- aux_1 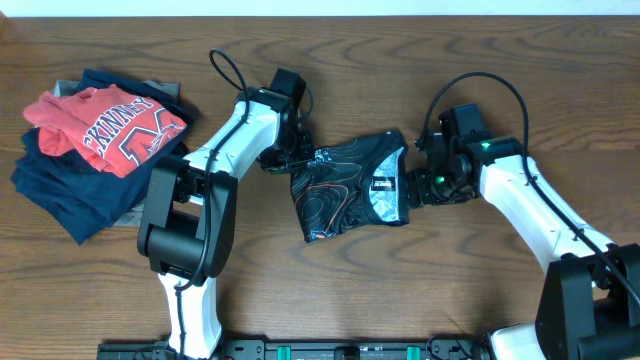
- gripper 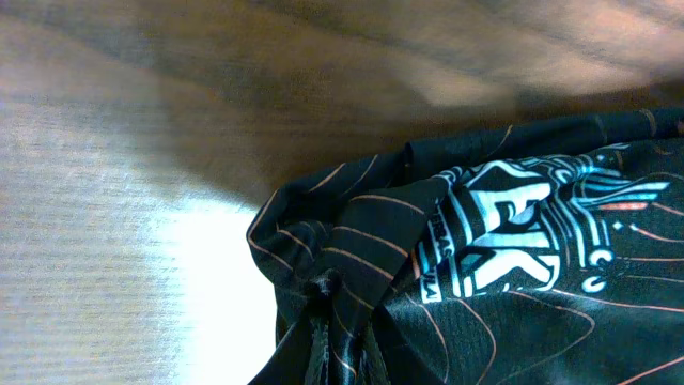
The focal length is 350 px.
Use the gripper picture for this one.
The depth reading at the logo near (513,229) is 11 cm.
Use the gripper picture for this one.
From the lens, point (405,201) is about 9 cm away.
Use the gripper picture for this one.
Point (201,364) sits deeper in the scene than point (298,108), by 4 cm.
